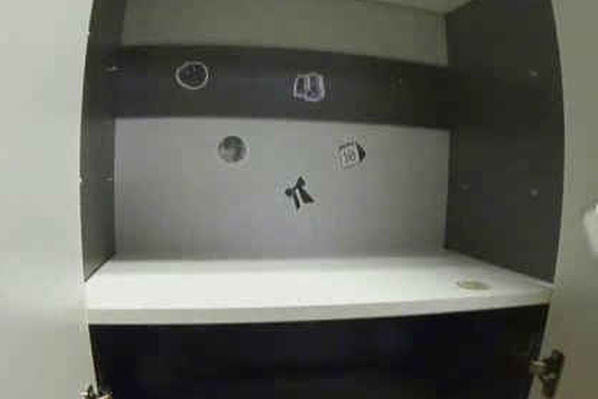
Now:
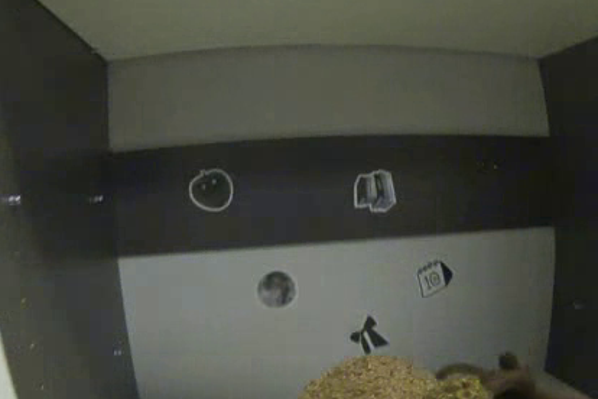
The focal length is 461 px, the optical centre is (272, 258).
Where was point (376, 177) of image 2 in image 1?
[311, 77]
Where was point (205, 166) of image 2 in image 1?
[190, 59]
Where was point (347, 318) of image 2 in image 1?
[283, 177]
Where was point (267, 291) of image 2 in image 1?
[225, 149]
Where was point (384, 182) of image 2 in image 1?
[317, 81]
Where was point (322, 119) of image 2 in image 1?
[279, 36]
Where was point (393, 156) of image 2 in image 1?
[325, 64]
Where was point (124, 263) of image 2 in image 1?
[120, 121]
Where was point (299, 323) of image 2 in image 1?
[247, 176]
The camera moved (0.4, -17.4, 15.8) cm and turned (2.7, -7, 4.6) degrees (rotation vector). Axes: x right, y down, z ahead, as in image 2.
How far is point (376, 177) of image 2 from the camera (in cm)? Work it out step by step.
Same point in image 1: (311, 77)
Lens distortion: too large to triangulate
Depth: about 45.6 cm
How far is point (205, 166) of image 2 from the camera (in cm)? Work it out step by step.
Same point in image 1: (190, 59)
Lens distortion: too large to triangulate
Depth: about 45.6 cm
